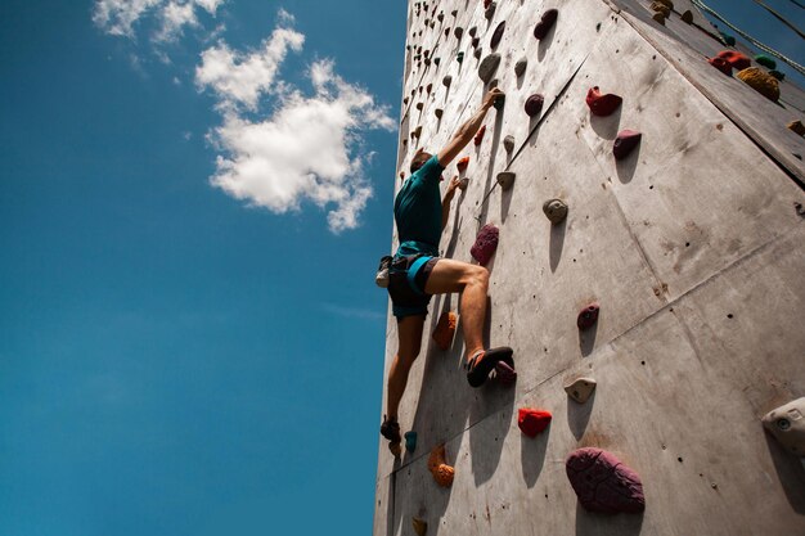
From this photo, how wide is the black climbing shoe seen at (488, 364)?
8 cm
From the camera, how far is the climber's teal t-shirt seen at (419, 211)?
276 cm
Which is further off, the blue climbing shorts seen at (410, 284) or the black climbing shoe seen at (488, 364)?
The blue climbing shorts
